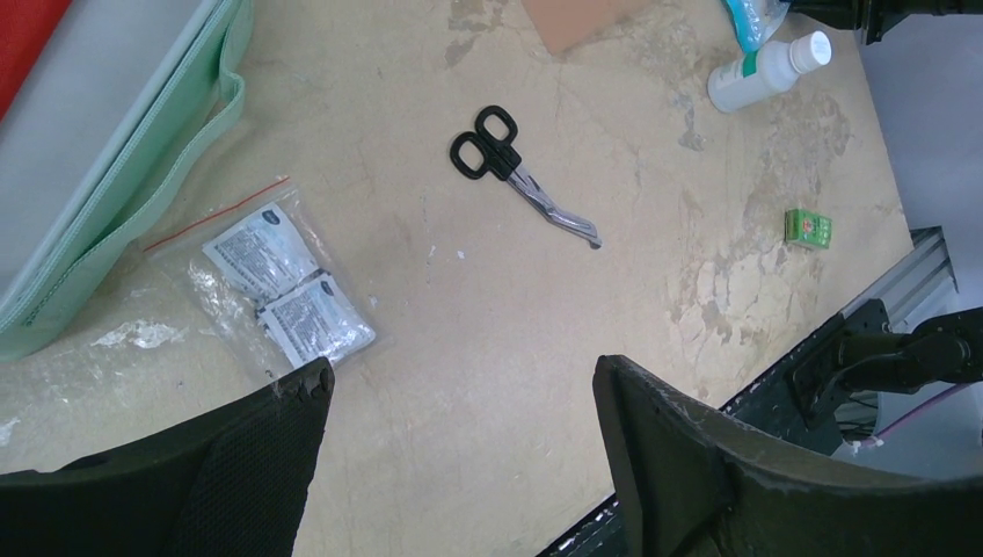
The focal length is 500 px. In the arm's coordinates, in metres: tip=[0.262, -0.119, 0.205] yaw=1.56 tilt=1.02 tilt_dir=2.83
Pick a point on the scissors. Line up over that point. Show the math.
Scissors: at (503, 161)
Where the gripper would land: (352, 353)
Gap right in the image ≈ 0.104 m
Gap up in the image ≈ 0.143 m
Image right, in the arm's axes = (cos(yaw), sin(yaw)) = (cos(1.56), sin(1.56)) = (0.011, 1.000)
Image up, in the arm's axes = (-sin(yaw), cos(yaw)) = (-1.000, 0.011)
Move = gap right × image right + gap up × image up = 0.104 × (0.011, 1.000) + 0.143 × (-1.000, 0.011) = (-0.142, 0.106) m
Goal = tip + move = (0.262, -0.119) + (-0.142, 0.106) = (0.120, -0.013) m
Distance to move = √((-0.142)² + 0.106²) = 0.177 m
Lined up before moving (within 0.02 m)? 0.177 ≥ 0.02, so no
